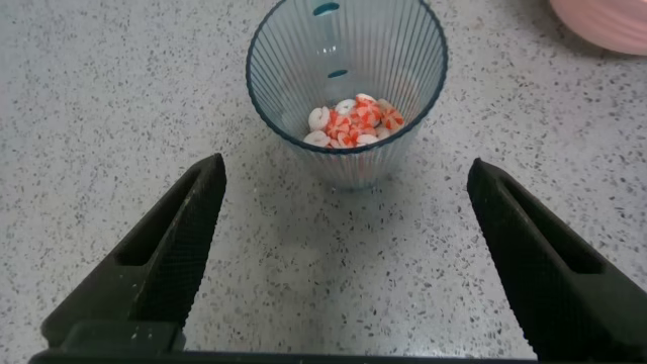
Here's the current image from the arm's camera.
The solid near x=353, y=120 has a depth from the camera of 0.225m.
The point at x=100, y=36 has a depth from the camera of 0.300m.
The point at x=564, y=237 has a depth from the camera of 0.085m.
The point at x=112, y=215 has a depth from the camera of 0.254m.
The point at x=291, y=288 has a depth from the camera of 0.222m.
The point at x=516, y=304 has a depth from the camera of 0.093m.
